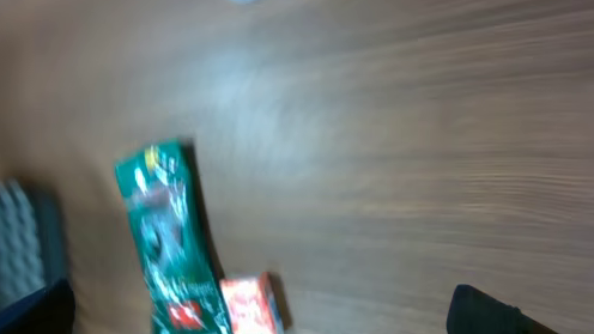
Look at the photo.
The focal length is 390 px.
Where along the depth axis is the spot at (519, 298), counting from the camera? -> Approximately 0.321 metres.
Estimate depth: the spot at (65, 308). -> Approximately 0.088 metres.
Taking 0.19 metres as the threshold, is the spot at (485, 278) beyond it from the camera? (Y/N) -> Y.
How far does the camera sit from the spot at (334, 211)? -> Approximately 0.386 metres.
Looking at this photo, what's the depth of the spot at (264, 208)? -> Approximately 0.424 metres.
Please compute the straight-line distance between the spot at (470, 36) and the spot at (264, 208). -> Approximately 0.252 metres.
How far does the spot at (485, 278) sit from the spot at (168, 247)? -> Approximately 0.350 metres.
